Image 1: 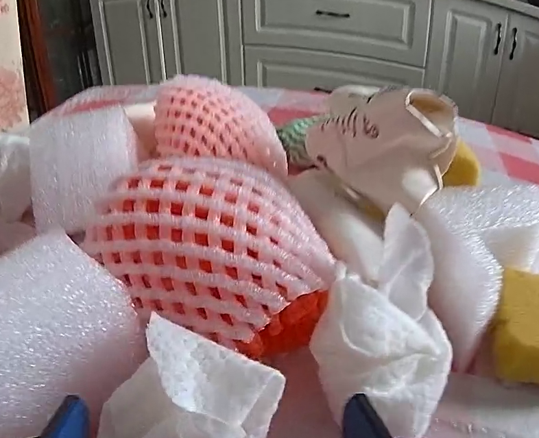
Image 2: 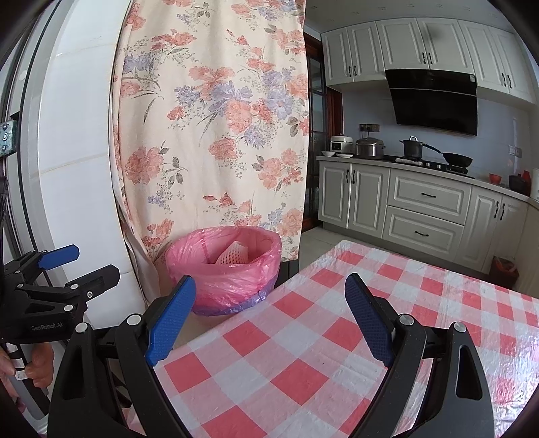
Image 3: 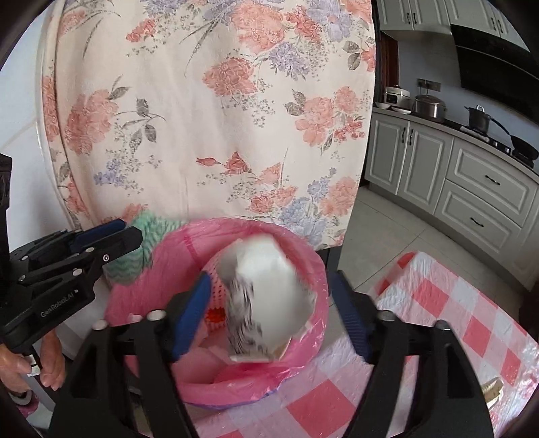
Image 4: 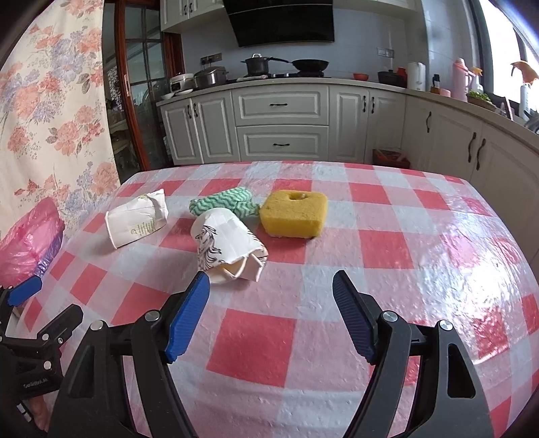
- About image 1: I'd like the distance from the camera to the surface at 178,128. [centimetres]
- 23cm
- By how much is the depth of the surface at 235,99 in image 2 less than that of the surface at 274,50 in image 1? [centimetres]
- 111cm
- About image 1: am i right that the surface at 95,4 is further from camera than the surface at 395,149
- yep
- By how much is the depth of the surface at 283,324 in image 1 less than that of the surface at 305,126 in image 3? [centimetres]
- 25cm
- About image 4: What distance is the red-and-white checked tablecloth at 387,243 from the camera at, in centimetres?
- 20cm
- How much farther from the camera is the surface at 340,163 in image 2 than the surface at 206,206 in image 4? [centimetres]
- 162cm
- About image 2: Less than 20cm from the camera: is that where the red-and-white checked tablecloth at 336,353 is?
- nope
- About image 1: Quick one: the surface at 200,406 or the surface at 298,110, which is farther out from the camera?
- the surface at 298,110
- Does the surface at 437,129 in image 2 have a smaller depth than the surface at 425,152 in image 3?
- nope
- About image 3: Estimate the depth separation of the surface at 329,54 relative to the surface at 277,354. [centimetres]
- 20cm
